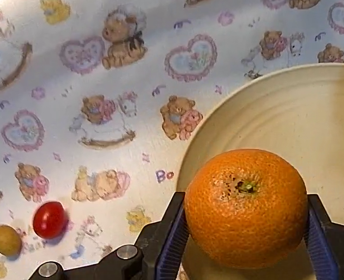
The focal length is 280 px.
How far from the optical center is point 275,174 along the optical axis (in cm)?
9.3

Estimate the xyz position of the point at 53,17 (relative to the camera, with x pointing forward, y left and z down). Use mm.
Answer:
(137, 71, -66)

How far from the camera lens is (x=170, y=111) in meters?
0.200

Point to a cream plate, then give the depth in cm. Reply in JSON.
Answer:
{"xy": [335, 106], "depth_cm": 17.0}

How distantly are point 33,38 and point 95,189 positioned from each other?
0.112 meters

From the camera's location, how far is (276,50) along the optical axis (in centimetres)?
18.6

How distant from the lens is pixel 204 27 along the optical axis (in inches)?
6.48

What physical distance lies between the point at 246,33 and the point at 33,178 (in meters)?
0.194

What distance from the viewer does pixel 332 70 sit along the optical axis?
6.87 inches

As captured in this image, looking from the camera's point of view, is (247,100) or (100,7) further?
(247,100)

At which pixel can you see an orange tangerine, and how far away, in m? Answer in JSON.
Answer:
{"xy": [245, 208], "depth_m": 0.087}

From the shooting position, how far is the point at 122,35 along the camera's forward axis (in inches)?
6.18

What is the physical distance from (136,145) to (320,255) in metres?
0.152

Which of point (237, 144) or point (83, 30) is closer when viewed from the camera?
point (83, 30)

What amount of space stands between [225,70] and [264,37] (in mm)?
37

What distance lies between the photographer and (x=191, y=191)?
0.102 meters

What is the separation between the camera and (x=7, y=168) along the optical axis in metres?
0.196

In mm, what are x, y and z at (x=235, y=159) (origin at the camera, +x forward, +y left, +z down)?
(101, -23, 7)

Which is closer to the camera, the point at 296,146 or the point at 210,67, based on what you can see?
the point at 296,146
